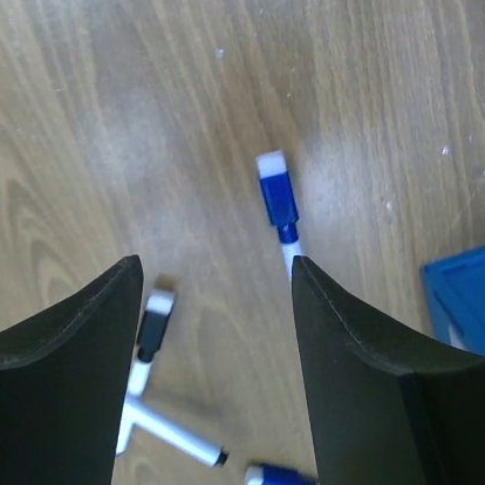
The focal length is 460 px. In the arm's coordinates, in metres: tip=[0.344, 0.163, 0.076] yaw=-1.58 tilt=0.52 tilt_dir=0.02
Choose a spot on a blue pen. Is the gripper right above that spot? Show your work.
Blue pen: at (275, 186)
Spot straight below the gripper: (222, 203)
Offset right in the image ≈ 0.023 m
Offset up in the image ≈ 0.012 m
Image right, in the arm's axes = (cos(yaw), sin(yaw)) = (cos(-1.58), sin(-1.58)) = (-0.009, -1.000)
Image up, in the arm's axes = (-sin(yaw), cos(yaw)) = (1.000, -0.009)
Move = offset right × image right + offset up × image up = 0.023 × (-0.009, -1.000) + 0.012 × (1.000, -0.009) = (0.012, -0.023) m
New position = tip + move = (0.344, 0.163) + (0.012, -0.023) = (0.356, 0.140) m
Length of the move = √(0.012² + (-0.023)²) = 0.026 m
Lined up (within 0.02 m)? 0.026 ≥ 0.02, so no
